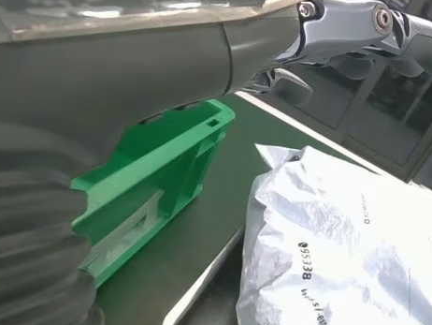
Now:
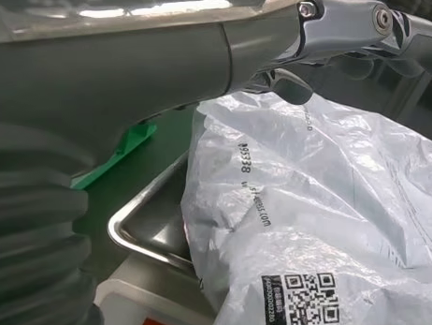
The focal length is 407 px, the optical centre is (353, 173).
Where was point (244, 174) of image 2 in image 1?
[305, 281]
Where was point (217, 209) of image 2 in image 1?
out of view
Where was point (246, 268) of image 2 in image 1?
out of view
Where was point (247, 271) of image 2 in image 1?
out of view
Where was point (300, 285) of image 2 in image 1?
out of view
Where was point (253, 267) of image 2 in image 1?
out of view
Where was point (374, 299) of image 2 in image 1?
out of view
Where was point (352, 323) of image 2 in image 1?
out of view
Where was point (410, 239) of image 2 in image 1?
out of view
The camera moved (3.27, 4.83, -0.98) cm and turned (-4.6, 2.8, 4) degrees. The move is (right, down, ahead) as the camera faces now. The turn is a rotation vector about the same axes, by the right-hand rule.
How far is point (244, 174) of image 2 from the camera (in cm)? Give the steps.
In image 1: (305, 281)
Lens distortion: small
Corrected for the turn = (305, 281) rotated by (4.6, -2.8, -4) degrees = (292, 251)
Shift in y = 251 − 174 = 77 px
Pixels from centre = 251 − 173 = 78 px
Depth = (focal length × move down − pixels from centre × move ahead) ÷ shift = (407 × 4.83 − 78 × (-0.98)) ÷ 77 = (1965.81 − (-76.44)) ÷ 77 = 2042.25 ÷ 77 = 26.5 cm
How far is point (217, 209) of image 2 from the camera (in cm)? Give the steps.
In image 1: out of view, so can't triangulate
Depth ≈ 22.8 cm
